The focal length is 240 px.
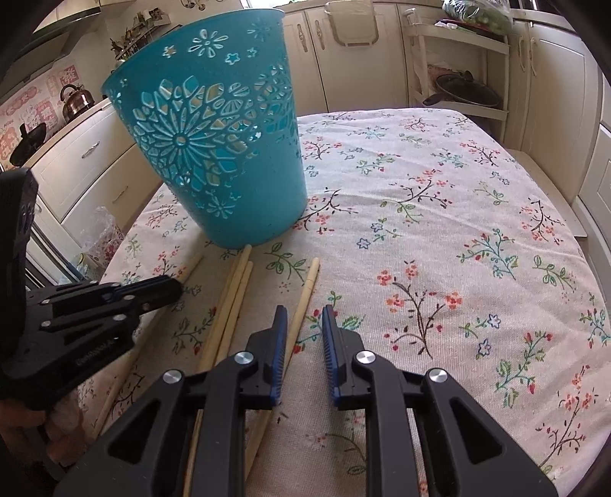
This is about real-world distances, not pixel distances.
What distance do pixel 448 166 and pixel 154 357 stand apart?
30.9cm

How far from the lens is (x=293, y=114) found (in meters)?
0.138

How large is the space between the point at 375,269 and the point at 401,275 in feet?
0.056

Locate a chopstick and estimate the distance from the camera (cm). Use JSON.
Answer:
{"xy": [305, 294], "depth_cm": 14.3}

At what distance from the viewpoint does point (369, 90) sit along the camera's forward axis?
796 millimetres

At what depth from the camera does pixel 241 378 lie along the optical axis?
0.071m

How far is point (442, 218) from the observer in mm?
157

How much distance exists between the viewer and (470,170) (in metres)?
0.186

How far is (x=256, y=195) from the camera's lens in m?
0.149

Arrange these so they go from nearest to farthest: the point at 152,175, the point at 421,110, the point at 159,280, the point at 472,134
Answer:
the point at 159,280, the point at 472,134, the point at 421,110, the point at 152,175

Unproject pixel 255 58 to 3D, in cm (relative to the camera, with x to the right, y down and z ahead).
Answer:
(-2.6, -10.2, 8.7)

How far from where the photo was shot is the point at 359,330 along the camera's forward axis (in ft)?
0.394

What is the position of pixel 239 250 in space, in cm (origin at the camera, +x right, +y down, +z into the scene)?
(-5.3, -0.5, 18.3)

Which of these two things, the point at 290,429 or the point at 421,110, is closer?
the point at 290,429

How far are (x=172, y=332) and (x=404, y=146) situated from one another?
29.1cm

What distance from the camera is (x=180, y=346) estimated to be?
5.27 inches

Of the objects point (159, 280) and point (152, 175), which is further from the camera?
point (152, 175)

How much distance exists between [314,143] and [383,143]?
8.7 centimetres
